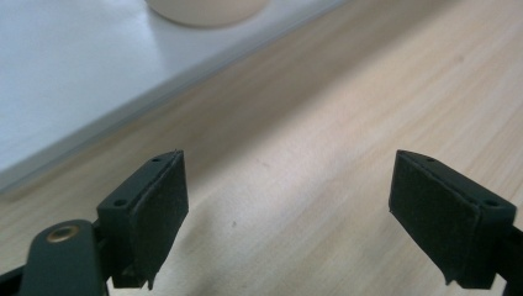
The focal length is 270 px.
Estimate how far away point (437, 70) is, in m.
0.169
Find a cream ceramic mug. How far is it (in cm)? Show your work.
Location: (196, 16)
Edges: (158, 12), (254, 12)
Size in the image = 254 - 158 = 96 px
True size ~ 5.8 cm
Distance from the camera = focal length * true size / size in the image = 270 * 5.8 / 96 = 16.3 cm
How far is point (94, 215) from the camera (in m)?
0.115
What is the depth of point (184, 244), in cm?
11.1
